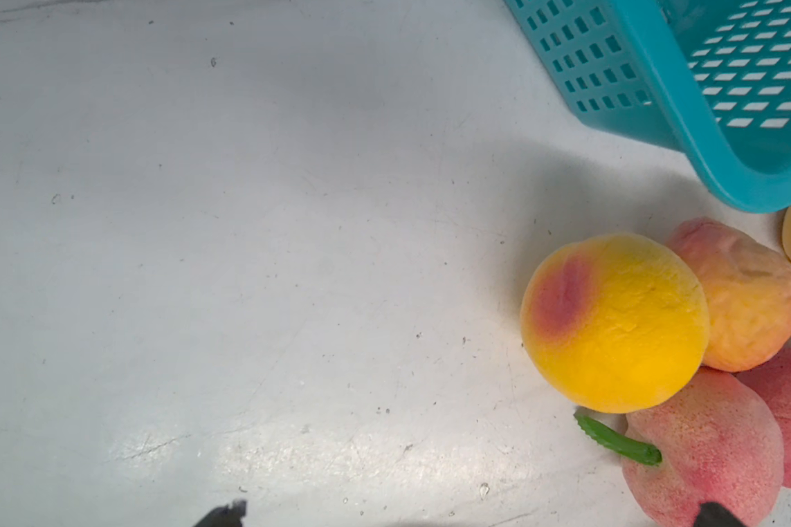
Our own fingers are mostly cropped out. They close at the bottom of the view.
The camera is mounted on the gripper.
Robot: what's my move to the teal basket @ (740, 52) in my own frame, on all axes? Give it in inches. Use signs: + is right and down and forward. [5.4, -2.8, 7.2]
Right or left: which way to slide the gripper toward the pink peach @ (713, 432)? right
Operator check: the pink-orange peach @ (749, 279) left or right of TCP? right
How far ahead of your fingertips is the pink-orange peach @ (749, 279), counting only the way the gripper faces? Give it in inches. 5.0
